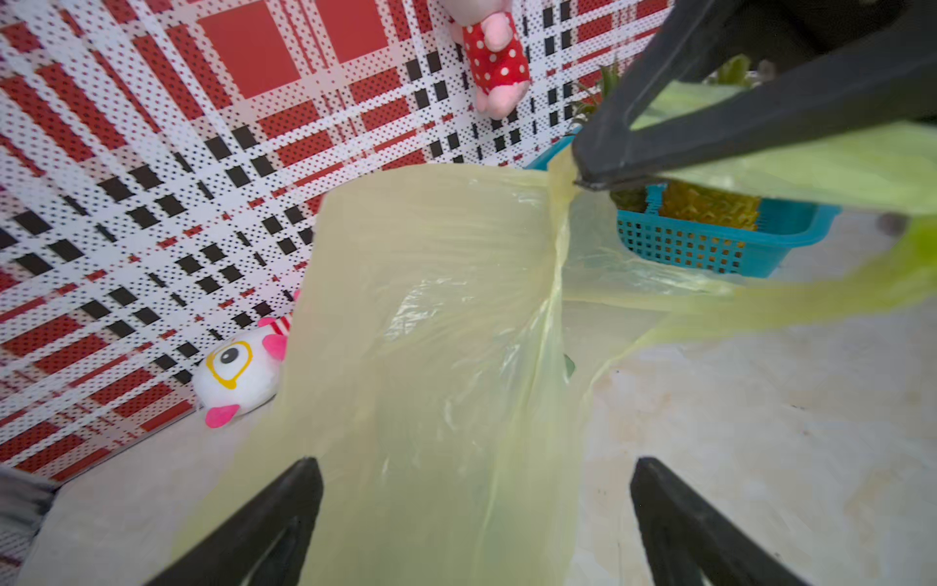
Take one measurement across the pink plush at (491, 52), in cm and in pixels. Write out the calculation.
Actual size ≈ 6.3 cm
Opposite edges: (469, 60), (520, 43)
Apparent size = √((520 - 469)² + (60 - 43)²) = 54 px
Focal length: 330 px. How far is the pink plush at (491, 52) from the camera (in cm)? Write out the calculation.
Distance from the camera = focal length · actual size / apparent size = 330 · 6.3 / 54 = 38.5 cm
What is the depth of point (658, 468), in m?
0.086
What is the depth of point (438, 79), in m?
0.464
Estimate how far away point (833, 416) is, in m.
0.271
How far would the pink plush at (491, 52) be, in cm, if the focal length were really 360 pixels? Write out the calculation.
Distance from the camera = focal length · actual size / apparent size = 360 · 6.3 / 54 = 42.0 cm
